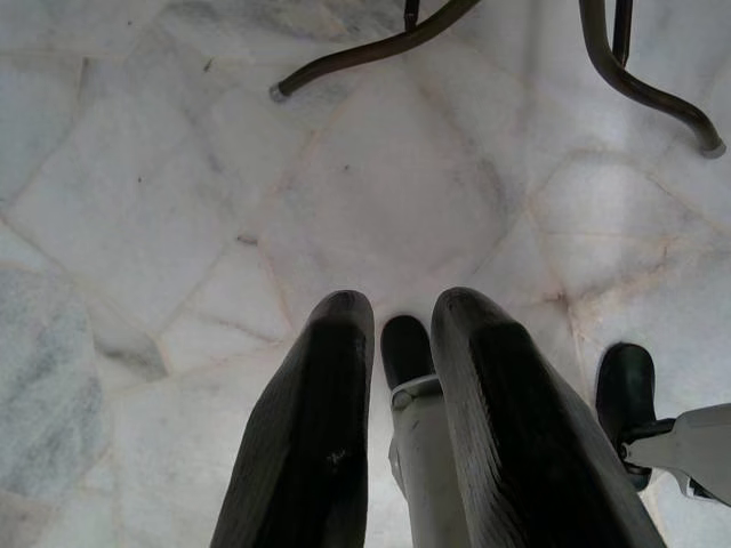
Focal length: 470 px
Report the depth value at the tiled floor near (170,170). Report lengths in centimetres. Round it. 72cm
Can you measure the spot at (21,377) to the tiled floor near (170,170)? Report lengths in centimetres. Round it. 39cm
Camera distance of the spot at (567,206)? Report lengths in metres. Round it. 0.68m
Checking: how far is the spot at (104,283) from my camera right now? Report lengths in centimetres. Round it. 71cm
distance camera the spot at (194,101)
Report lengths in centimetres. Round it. 73cm
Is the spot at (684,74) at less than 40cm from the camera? no
